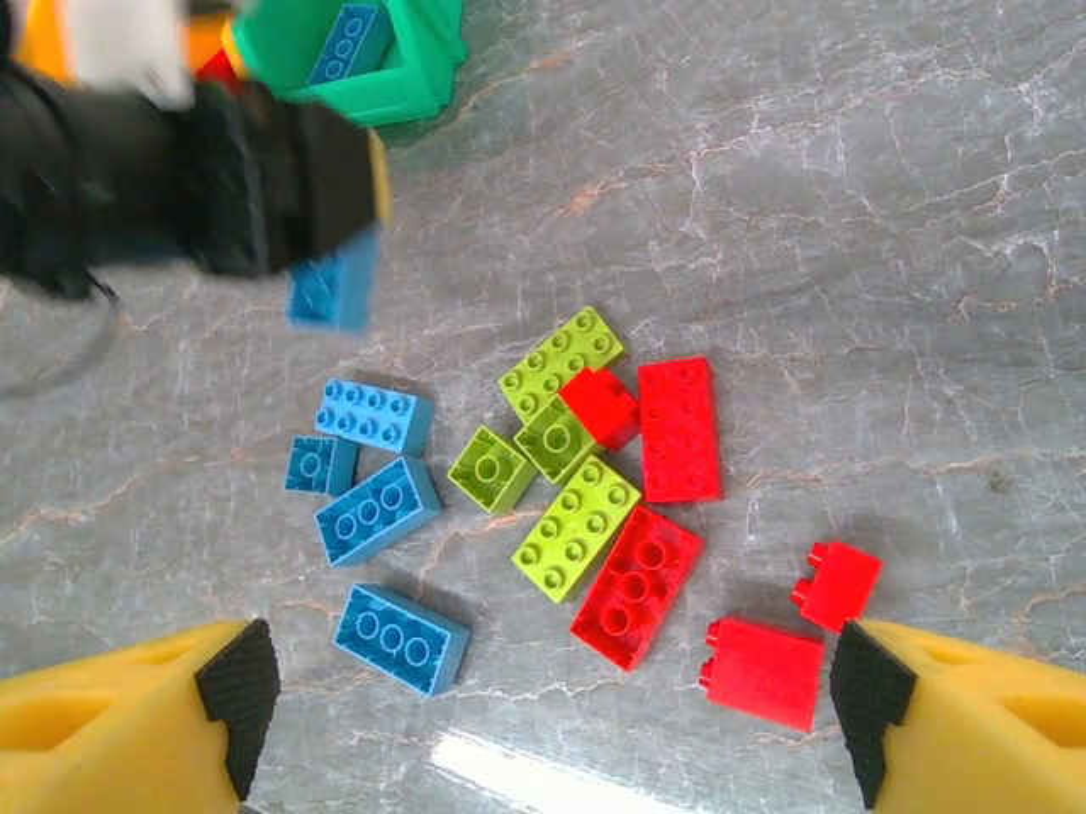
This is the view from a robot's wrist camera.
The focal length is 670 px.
When the long blue brick @ (375,416) is pulled away from the red lego @ (654,555), which side of the long blue brick @ (375,416) goes first, left or right?

left

On a slide of this picture viewed from its reverse side, which way from the red lego @ (654,555) is the long blue brick @ (375,416), right or left?

right

